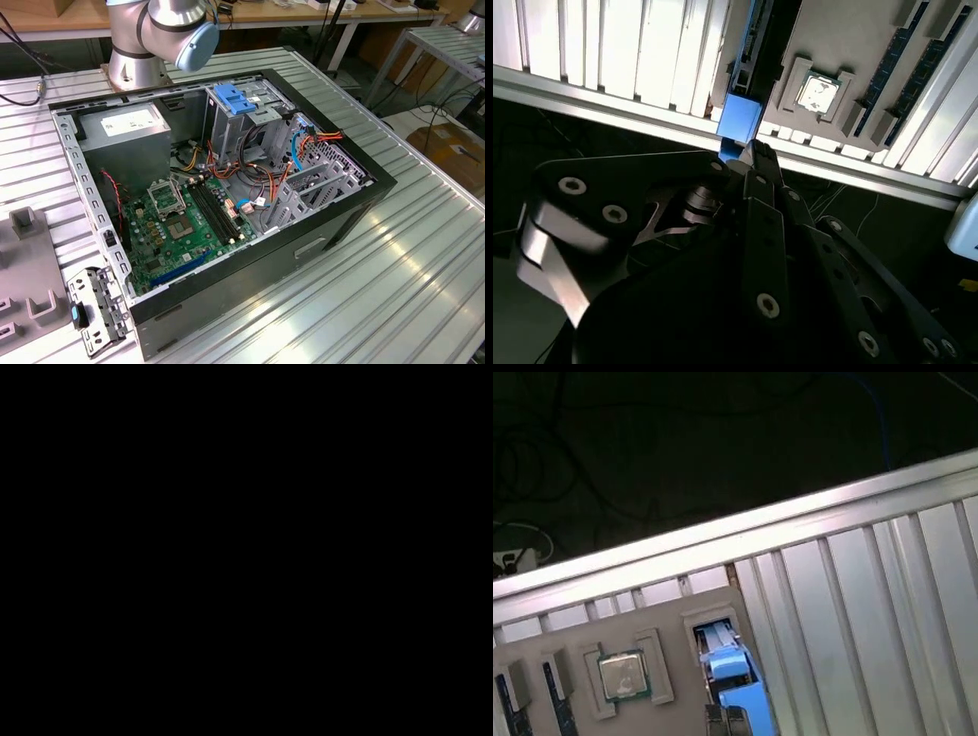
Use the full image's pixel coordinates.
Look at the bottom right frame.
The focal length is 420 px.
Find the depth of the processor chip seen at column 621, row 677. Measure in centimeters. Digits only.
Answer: 32.5
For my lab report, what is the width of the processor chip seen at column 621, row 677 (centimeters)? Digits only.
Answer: 3.4
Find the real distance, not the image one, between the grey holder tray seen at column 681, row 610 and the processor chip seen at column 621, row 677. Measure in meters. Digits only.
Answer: 0.069
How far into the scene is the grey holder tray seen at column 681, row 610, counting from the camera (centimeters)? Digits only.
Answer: 33.9
